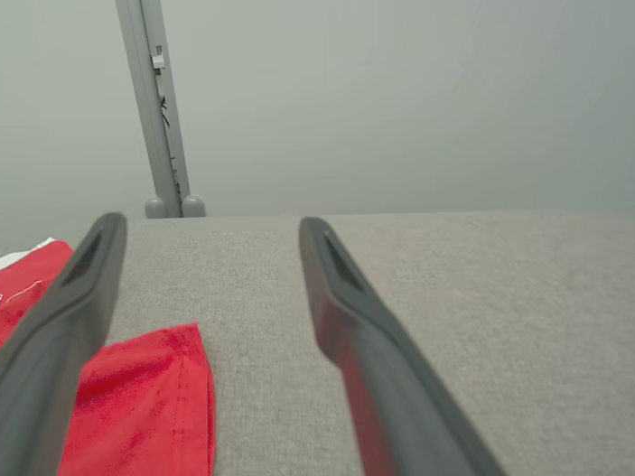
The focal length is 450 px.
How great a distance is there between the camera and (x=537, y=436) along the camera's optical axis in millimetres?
253

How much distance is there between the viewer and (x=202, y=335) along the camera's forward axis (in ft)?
0.978

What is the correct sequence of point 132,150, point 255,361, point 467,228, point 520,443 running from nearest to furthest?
point 520,443 → point 255,361 → point 467,228 → point 132,150

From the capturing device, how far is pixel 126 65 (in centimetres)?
63.7

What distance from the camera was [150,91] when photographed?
2.190ft

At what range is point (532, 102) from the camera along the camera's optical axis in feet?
2.274

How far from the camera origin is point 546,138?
2.375 ft

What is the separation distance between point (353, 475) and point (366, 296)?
17.5cm

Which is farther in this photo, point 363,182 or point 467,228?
point 363,182

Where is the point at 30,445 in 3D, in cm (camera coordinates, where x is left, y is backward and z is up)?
(3.9, -5.5, -2.9)

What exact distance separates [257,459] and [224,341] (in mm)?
84

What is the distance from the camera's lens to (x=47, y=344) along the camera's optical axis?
6.6cm

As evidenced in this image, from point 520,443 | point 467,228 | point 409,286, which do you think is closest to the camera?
point 520,443

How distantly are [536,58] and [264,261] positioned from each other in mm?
515

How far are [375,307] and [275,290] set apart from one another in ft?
0.868

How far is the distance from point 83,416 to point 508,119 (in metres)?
0.680

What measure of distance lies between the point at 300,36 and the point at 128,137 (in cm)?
32.6

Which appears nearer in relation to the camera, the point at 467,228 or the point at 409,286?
the point at 409,286

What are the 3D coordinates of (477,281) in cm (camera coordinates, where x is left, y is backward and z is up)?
(-11.6, -36.4, -3.1)

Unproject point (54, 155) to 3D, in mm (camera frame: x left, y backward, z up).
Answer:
(467, -714, 146)

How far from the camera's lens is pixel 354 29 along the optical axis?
631 millimetres

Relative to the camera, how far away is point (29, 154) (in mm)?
712

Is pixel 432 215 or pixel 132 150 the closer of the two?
pixel 432 215
